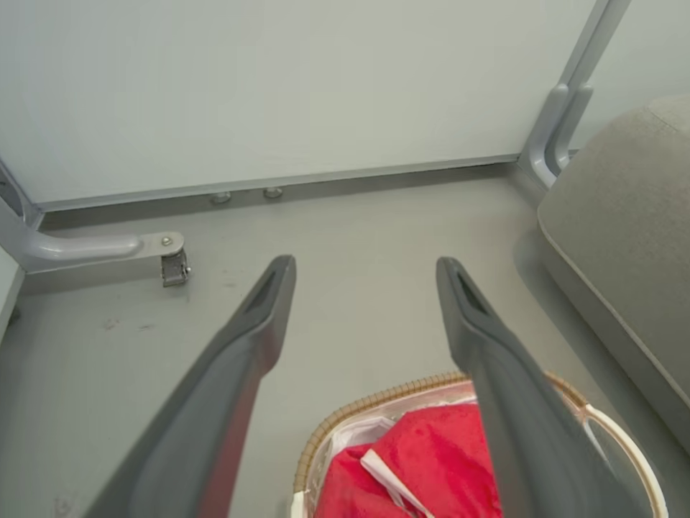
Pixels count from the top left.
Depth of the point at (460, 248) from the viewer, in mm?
Around 676 millimetres.
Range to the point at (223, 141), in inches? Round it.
Its depth is about 22 inches.
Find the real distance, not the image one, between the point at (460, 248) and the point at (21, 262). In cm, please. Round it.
Best guess: 70 centimetres.
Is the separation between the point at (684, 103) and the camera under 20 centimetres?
no
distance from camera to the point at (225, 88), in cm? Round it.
Estimated at 51 centimetres.
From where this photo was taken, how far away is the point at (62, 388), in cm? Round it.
I'd say 47 centimetres.
